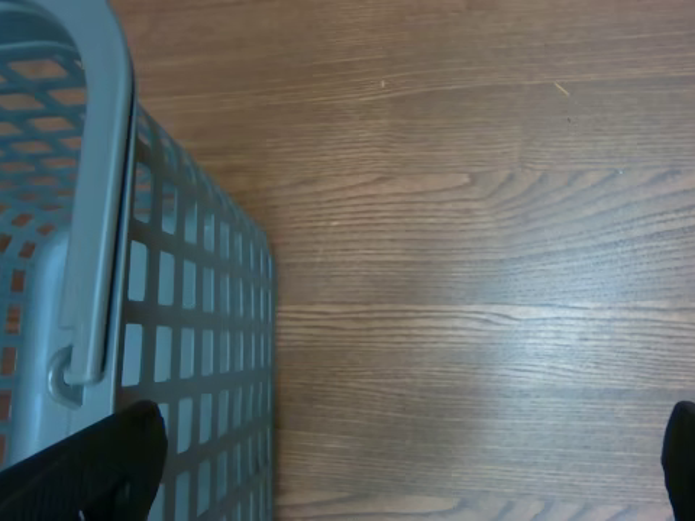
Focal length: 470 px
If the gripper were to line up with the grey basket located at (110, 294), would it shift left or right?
Confirmed: left.
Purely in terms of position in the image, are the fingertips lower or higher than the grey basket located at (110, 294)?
The fingertips are lower in the image.
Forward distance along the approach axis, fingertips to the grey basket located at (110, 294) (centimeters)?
Looks like 6.8 cm.
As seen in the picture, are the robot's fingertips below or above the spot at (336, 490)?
In the picture, the robot's fingertips are above the spot at (336, 490).
